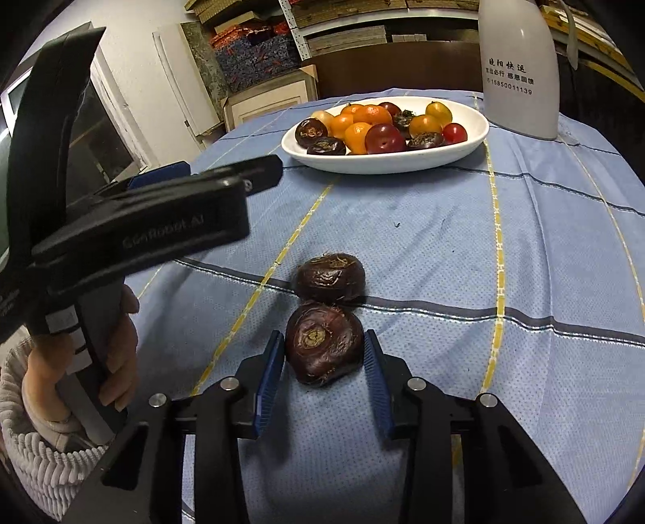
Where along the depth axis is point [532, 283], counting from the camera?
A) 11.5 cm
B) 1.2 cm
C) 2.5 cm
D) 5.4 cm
A) 11.5 cm
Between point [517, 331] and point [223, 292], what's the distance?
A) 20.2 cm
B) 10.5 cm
A) 20.2 cm
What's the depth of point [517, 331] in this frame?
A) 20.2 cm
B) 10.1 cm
B) 10.1 cm
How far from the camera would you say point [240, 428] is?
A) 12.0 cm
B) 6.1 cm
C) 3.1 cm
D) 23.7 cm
B) 6.1 cm
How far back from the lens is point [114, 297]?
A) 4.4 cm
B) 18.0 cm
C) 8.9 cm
C) 8.9 cm
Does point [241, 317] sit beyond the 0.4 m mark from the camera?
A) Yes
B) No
B) No
